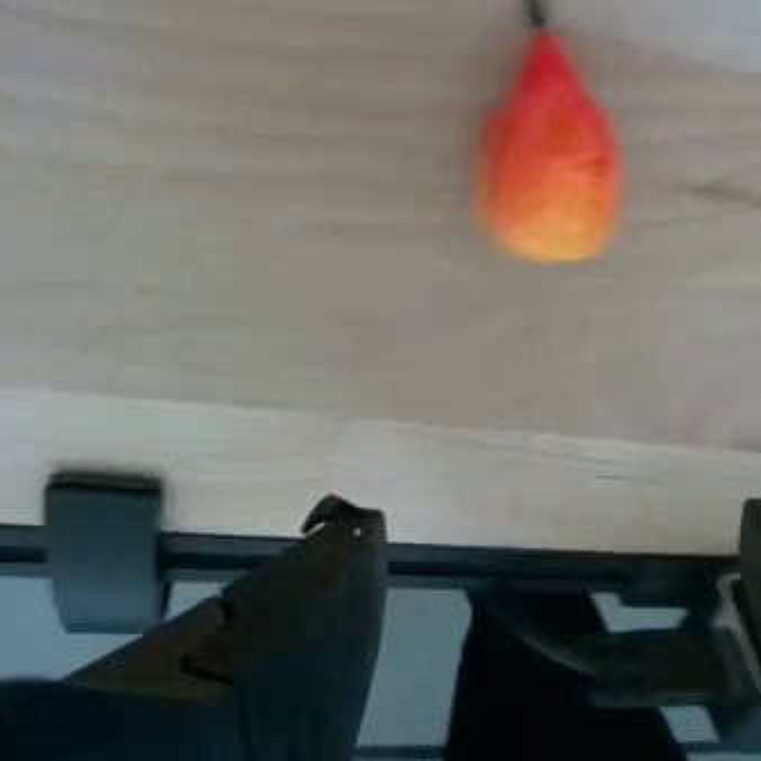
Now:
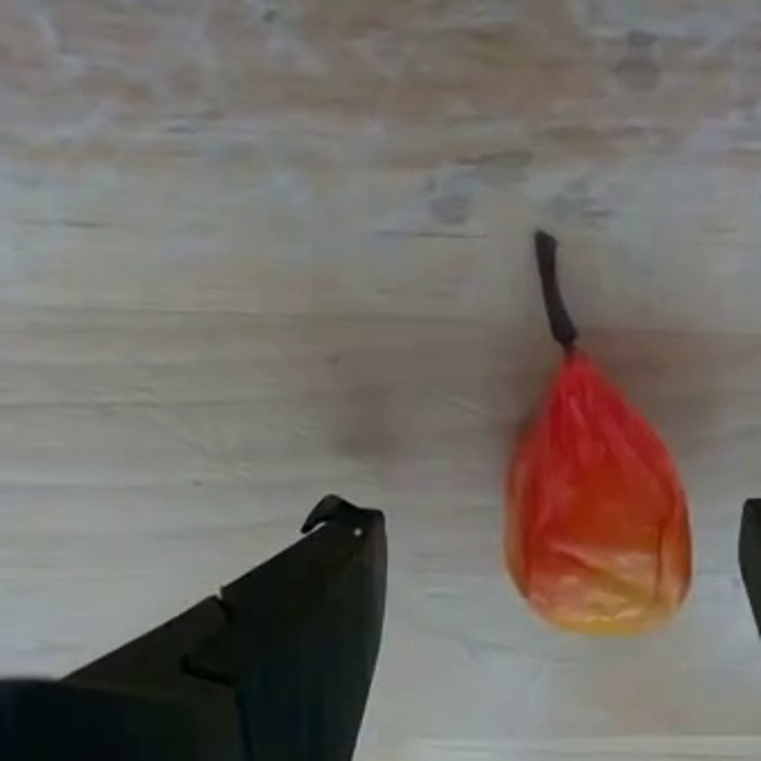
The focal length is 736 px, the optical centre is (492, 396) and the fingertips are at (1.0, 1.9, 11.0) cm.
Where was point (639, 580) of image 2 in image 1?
[579, 206]
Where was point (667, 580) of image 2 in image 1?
[597, 204]
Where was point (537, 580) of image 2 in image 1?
[499, 201]
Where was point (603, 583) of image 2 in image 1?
[551, 201]
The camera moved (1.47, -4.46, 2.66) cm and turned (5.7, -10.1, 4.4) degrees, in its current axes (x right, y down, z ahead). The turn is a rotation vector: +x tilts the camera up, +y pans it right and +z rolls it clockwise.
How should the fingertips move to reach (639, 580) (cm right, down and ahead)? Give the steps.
Same point in image 1: (579, 206)
Lens distortion: small
With the camera's turn undone = (579, 206) rotated by (-5.7, 10.1, -4.4) degrees = (699, 266)
Disparity in y = 266 - 580 = -314 px
Pixels from centre = 266 - 396 = -130 px
Depth = (focal length * move down - pixels from centre * move ahead) / disparity = (736 * (-4.46) - (-130) * 2.66) / (-314) = (-3282.56 - (-345.8)) / (-314) = -2936.76 / (-314) = 9.4 cm
Right of the camera = (x - centre x) * depth / focal length = (639 - 492) * 9.4 / 736 = 1.9 cm
Down from the camera = (y - centre y) * depth / focal length = (580 - 396) * 9.4 / 736 = 2.4 cm
From the fingertips = (right, down, depth) - fingertips = (1.9, 2.4, 9.4) - (1.0, 1.9, 11.0) = (0.9, 0.5, -1.6) cm
Between the fingers? yes
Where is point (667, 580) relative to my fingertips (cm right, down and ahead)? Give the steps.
Same point in image 1: (597, 204)
Lens distortion: small
With the camera's turn undone = (597, 204) rotated by (-5.7, 10.1, -4.4) degrees = (718, 262)
Disparity in y = 262 - 580 = -318 px
Pixels from centre = 262 - 396 = -134 px
Depth = (focal length * move down - pixels from centre * move ahead) / disparity = (736 * (-4.46) - (-134) * 2.66) / (-318) = (-3282.56 - (-356.44)) / (-318) = -2926.12 / (-318) = 9.2 cm
Right of the camera = (x - centre x) * depth / focal length = (667 - 492) * 9.2 / 736 = 2.2 cm
Down from the camera = (y - centre y) * depth / focal length = (580 - 396) * 9.2 / 736 = 2.3 cm
From the fingertips = (right, down, depth) - fingertips = (2.2, 2.3, 9.2) - (1.0, 1.9, 11.0) = (1.2, 0.4, -1.8) cm
Between the fingers? yes
